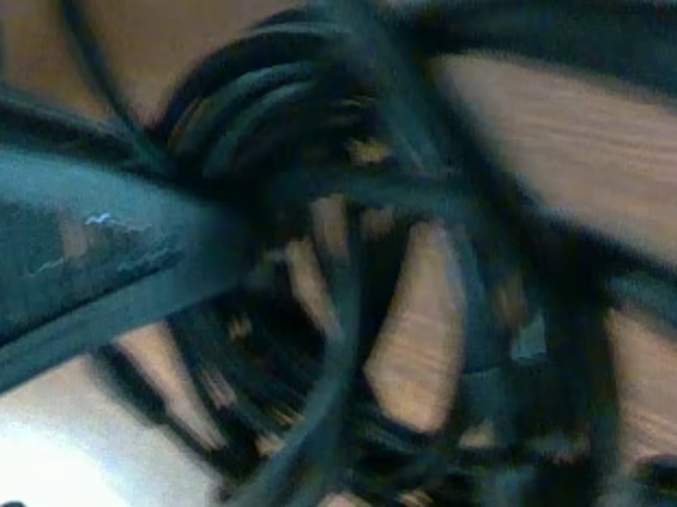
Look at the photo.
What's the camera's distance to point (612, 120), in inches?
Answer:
The camera is 18.7 inches from point (612, 120).
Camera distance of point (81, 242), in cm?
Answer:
Its depth is about 13.3 centimetres.
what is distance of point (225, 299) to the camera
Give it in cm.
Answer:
14.5 centimetres.
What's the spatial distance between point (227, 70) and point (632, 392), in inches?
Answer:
Straight line: 13.6 inches.
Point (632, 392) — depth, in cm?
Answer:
Approximately 40.7 centimetres.
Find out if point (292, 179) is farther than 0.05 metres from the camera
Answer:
yes
